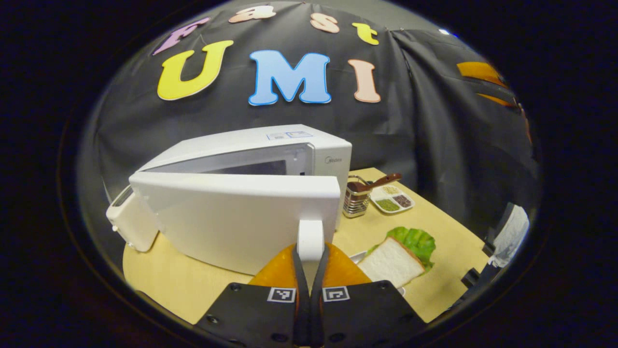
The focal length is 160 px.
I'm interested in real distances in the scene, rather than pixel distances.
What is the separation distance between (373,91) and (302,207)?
0.832 m

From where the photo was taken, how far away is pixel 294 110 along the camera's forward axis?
0.594 m

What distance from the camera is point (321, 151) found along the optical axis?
0.262 m

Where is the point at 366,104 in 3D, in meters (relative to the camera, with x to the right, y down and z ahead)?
(0.297, -0.423, 0.674)

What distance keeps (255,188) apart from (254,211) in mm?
28

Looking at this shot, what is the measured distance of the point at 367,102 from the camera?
2.203 ft

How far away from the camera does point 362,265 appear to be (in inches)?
9.51

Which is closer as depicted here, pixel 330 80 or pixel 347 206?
pixel 347 206

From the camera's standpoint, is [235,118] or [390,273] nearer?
[390,273]

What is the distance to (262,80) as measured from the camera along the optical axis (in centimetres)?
48.5

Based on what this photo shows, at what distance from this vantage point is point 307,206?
0.136 m

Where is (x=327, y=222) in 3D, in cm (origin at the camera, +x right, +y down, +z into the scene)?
(1.8, 5.1, 14.3)

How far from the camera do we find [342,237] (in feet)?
1.283

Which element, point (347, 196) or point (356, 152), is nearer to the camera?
point (347, 196)

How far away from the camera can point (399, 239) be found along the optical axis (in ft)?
0.728

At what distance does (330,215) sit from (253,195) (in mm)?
74

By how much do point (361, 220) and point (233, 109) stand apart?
65.0 cm
